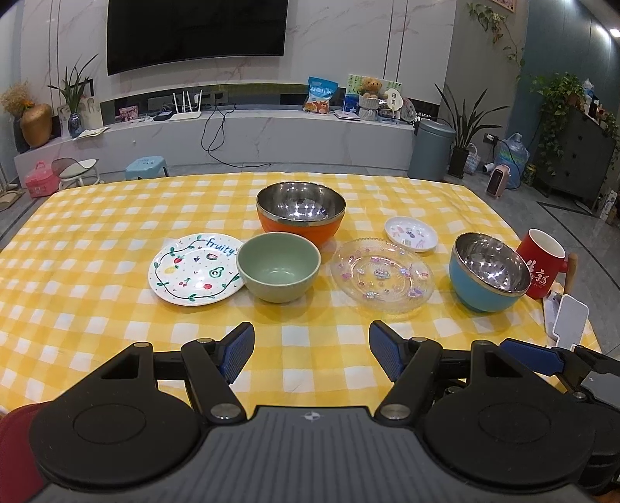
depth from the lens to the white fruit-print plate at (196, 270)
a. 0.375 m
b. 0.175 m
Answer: a
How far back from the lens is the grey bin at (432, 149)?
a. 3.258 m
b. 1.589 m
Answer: b
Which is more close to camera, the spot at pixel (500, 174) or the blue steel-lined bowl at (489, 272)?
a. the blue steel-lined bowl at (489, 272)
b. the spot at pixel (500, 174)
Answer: a
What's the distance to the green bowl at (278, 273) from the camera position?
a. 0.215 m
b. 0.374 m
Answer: b
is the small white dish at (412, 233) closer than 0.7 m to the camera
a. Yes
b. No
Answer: a
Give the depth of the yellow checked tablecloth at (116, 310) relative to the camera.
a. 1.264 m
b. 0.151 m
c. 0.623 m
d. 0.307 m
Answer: d
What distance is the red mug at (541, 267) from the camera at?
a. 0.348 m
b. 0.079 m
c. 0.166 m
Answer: a
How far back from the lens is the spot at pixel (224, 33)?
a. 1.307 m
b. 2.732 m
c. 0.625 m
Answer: a
